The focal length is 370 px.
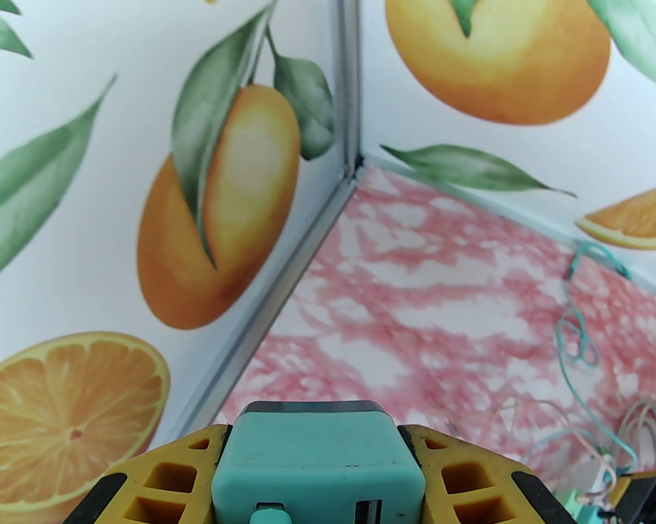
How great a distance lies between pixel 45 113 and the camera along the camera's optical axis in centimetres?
15.5

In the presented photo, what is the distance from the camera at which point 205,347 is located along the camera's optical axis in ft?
1.450

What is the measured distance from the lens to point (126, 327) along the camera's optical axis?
0.298 metres

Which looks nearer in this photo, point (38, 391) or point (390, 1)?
point (38, 391)

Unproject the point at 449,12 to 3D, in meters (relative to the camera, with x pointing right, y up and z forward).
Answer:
(0.143, 0.288, 0.335)

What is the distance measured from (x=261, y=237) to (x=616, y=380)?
1.764ft

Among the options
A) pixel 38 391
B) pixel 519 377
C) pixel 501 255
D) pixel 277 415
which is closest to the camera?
pixel 277 415

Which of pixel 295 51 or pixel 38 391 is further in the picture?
pixel 295 51

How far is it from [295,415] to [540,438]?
1.377 feet

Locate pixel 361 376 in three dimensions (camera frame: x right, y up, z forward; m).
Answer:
(0.039, -0.131, 0.410)

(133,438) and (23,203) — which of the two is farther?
(133,438)

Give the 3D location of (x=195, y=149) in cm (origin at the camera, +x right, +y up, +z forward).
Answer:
(-11.4, 9.8, 29.7)

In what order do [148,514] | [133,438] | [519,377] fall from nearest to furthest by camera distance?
[148,514] → [133,438] → [519,377]

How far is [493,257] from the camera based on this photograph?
47.7cm

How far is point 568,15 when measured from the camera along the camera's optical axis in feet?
0.836

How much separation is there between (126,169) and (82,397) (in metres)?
0.207

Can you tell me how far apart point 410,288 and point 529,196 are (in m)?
0.245

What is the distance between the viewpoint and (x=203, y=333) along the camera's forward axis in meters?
0.429

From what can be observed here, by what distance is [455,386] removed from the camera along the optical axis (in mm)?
396

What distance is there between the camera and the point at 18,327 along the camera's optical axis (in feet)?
0.600

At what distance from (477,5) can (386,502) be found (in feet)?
1.460

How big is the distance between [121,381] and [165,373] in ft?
0.243

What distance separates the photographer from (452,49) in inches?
14.88
